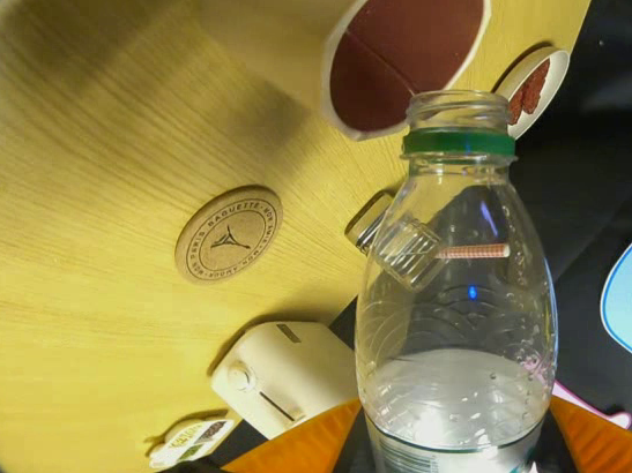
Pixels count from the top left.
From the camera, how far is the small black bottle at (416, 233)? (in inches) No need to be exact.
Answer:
I don't see a small black bottle.
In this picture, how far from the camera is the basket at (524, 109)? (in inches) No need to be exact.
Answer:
I can't see the basket here.
